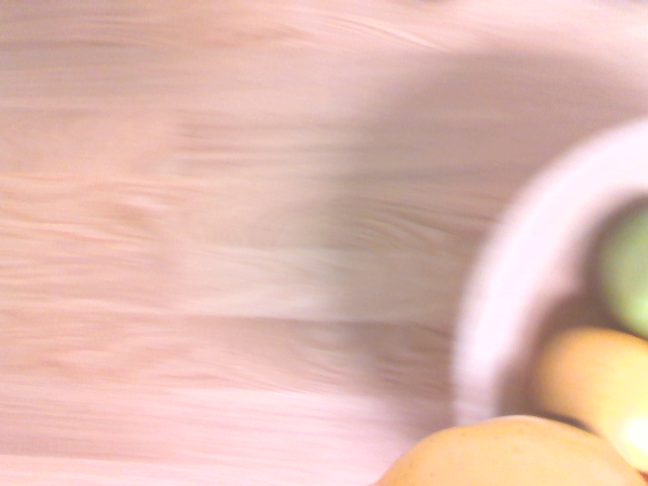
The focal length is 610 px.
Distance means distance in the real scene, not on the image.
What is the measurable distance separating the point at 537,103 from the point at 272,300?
0.736 ft

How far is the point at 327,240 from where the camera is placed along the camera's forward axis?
0.430m

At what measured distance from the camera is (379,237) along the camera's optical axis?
42.4 cm

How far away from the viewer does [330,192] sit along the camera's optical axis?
433 millimetres

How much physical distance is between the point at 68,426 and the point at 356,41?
34.2 cm

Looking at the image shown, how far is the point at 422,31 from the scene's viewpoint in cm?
42.9

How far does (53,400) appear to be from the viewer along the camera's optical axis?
0.444 meters

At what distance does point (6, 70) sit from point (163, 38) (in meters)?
0.124

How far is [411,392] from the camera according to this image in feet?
1.357

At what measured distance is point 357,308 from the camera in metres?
0.420

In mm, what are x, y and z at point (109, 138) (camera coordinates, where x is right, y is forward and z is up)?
(-160, 461, 74)

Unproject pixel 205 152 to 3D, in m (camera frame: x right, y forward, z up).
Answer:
(-0.088, 0.452, 0.062)

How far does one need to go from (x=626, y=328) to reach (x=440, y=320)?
0.111m

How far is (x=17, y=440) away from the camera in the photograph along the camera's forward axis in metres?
0.441

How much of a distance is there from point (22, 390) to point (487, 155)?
369 mm

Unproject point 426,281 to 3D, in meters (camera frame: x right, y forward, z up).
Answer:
(0.069, 0.418, -0.031)

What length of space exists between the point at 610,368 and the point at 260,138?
0.892ft

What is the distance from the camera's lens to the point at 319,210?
433mm
